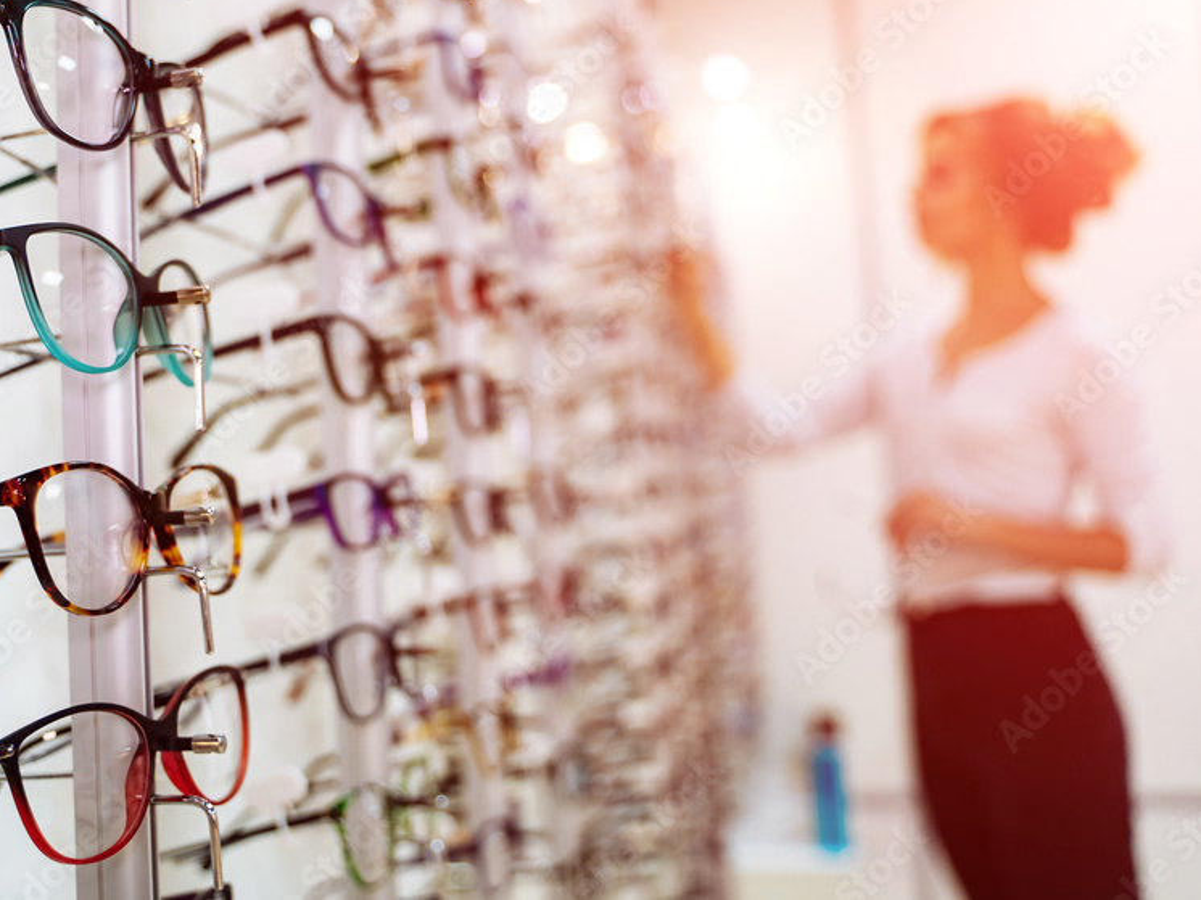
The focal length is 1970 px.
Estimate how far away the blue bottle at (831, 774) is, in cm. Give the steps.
Endpoints: (823, 712), (834, 853)
True size ≈ 10.7 cm
Size in pixels = √((834 − 823)² + (853 − 712)²) = 141 px
Depth = focal length × true size / size in pixels = 1970 × 10.7 / 141 = 149.5 cm
